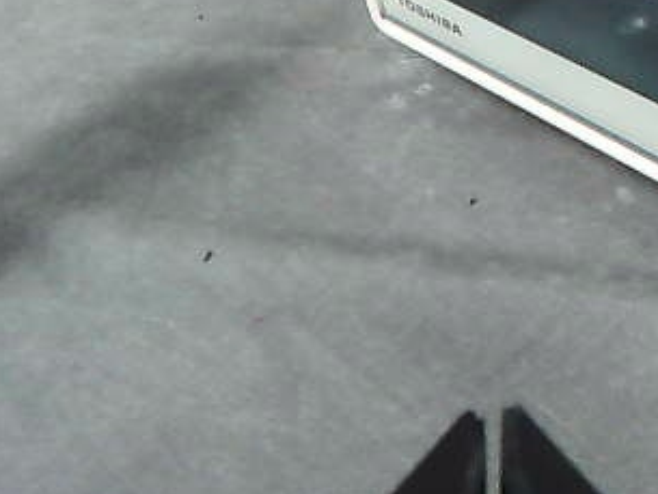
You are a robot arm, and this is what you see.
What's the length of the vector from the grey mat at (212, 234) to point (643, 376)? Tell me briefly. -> The estimated distance from point (643, 376) to the grey mat at (212, 234) is 21 cm.
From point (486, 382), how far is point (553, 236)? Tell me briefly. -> As the crow flies, point (486, 382) to point (553, 236) is 8 cm.
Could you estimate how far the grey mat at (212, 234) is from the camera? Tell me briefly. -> The grey mat at (212, 234) has a depth from the camera of 47 cm.
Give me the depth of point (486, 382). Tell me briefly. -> Along the camera's viewing axis, point (486, 382) is 38 cm out.
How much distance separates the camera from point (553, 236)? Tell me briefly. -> Point (553, 236) is at a depth of 42 cm.
